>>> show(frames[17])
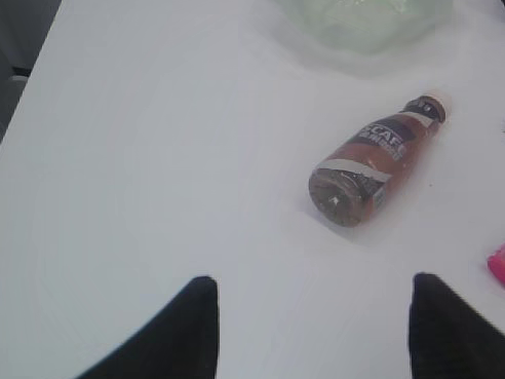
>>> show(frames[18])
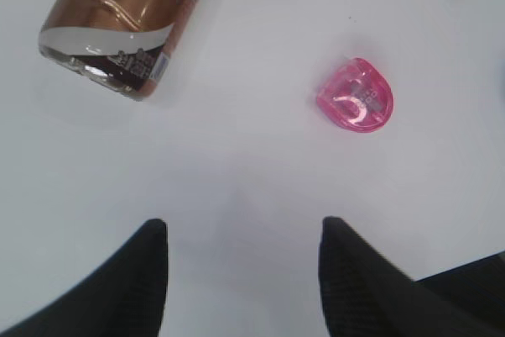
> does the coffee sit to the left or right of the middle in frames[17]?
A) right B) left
A)
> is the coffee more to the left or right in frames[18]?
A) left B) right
A)
